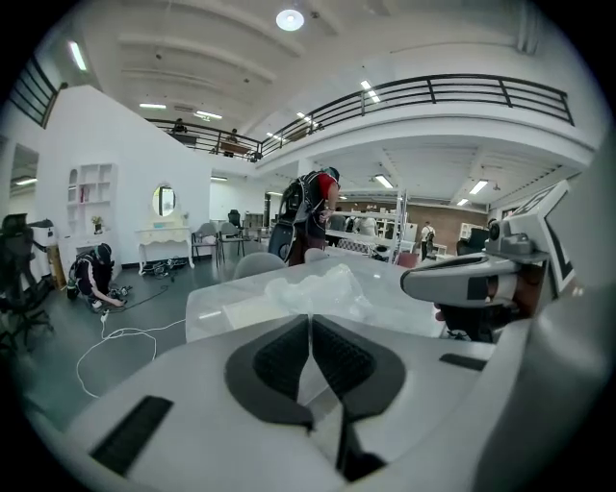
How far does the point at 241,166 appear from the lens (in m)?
4.258

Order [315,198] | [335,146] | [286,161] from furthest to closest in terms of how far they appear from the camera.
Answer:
[286,161] → [335,146] → [315,198]

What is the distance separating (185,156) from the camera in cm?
201.6

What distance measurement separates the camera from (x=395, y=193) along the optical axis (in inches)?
82.81

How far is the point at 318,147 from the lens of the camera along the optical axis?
103.84 inches

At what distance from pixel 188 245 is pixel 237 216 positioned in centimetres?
351.6

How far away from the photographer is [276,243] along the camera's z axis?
1.437m

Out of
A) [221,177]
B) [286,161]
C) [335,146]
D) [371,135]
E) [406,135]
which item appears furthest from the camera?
[221,177]

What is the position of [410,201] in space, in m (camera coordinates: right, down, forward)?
(4.592, -1.977, 5.624)

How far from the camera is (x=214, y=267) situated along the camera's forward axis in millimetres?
2380

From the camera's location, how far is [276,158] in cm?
358.0

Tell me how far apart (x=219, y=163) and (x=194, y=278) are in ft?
12.137

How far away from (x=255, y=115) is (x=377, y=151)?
5322 millimetres

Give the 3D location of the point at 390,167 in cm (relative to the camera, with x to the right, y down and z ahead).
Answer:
(205.9, -195.5, 312.8)

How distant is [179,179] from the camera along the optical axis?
2058 mm

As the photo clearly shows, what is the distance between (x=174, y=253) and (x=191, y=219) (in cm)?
71.9

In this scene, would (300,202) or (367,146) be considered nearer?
(300,202)

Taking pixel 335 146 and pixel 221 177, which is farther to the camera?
pixel 221 177

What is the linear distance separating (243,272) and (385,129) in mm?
2613

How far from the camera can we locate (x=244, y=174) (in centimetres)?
446.8

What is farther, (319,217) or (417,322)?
(319,217)

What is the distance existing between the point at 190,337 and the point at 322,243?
1.286 meters

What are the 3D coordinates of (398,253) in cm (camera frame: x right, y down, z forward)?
(165.5, 15.0, 240.9)
